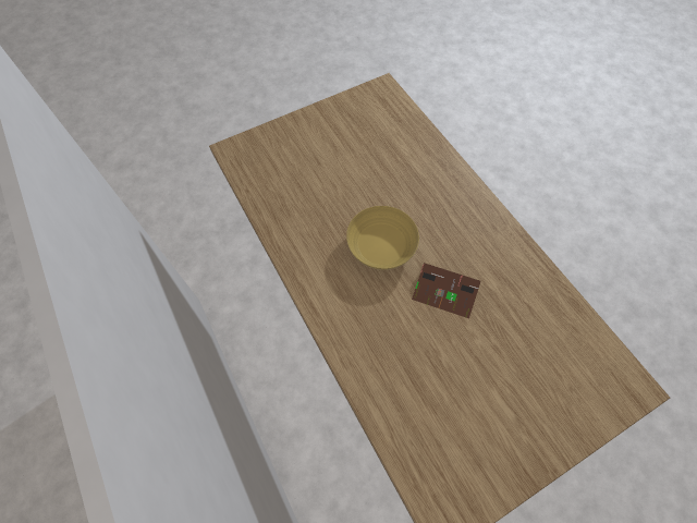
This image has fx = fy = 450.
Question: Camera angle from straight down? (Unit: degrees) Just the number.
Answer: 27

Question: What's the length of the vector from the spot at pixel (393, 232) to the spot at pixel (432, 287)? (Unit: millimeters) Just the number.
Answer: 165

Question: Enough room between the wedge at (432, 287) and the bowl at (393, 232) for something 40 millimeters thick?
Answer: no

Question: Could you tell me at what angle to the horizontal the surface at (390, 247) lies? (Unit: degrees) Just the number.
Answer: 0

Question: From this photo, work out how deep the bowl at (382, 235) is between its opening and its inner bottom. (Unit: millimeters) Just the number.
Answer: 37

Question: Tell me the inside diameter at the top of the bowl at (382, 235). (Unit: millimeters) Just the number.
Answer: 162

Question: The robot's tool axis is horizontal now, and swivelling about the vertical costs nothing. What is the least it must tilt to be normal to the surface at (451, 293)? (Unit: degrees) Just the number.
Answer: 68

